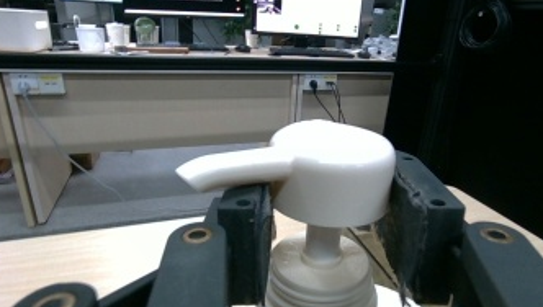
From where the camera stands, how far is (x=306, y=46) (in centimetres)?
204.9

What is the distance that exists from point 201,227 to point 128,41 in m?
2.015

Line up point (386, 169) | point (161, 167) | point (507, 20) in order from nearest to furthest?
1. point (386, 169)
2. point (507, 20)
3. point (161, 167)

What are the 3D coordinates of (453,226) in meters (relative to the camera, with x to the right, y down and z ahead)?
(0.039, 0.016, 0.074)

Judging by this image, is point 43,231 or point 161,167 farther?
point 161,167

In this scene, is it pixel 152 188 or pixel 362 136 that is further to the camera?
pixel 152 188

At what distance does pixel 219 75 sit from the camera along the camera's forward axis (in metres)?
1.681

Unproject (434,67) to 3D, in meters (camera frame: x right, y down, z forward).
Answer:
(0.619, -0.327, 1.305)

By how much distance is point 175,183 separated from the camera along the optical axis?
214.8 centimetres

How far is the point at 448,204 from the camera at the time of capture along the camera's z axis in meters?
0.074

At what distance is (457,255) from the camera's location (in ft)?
0.234

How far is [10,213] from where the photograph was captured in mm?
1869

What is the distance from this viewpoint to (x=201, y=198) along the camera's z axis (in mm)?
2015

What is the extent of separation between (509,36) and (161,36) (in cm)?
170.1

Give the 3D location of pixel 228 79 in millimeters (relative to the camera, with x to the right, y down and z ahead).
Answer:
(-202, -351, 1694)

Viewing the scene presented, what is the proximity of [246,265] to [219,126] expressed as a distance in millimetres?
1714

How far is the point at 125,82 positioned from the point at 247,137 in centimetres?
61.2

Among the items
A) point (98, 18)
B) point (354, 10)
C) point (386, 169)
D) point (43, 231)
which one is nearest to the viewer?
point (386, 169)

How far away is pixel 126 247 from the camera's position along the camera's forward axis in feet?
1.610

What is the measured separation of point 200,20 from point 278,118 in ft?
2.716

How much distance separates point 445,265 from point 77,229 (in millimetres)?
1878

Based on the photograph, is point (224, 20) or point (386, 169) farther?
point (224, 20)

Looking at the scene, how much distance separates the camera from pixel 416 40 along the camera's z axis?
1.305m
